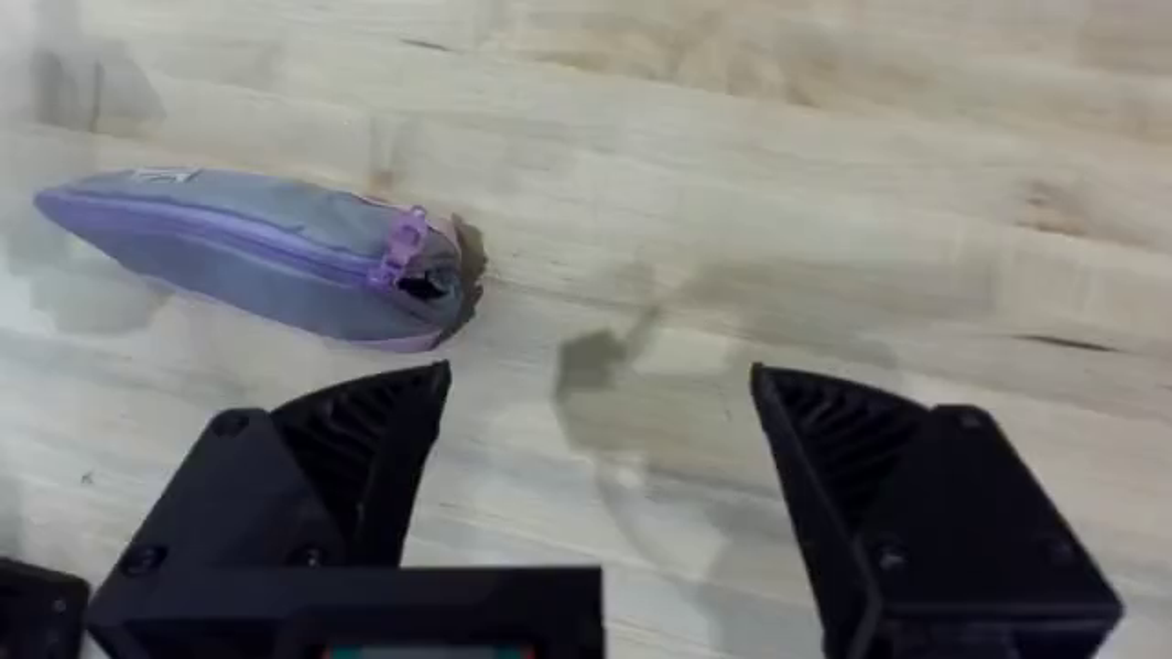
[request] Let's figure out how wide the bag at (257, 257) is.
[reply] Looks like 7.3 cm.
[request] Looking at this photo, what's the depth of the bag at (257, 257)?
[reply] I'd estimate 32.8 cm.
